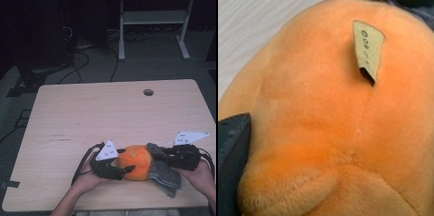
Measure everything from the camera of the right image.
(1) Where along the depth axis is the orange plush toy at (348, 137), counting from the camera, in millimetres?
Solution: Approximately 80 mm
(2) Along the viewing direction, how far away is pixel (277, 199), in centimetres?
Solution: Approximately 7.5 cm
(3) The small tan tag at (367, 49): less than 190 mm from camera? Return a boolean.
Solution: True
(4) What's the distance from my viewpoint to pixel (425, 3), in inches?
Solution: Approximately 5.6 in
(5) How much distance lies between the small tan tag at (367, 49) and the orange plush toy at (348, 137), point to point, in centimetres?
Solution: Approximately 2.6 cm
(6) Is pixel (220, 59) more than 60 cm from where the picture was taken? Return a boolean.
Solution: False
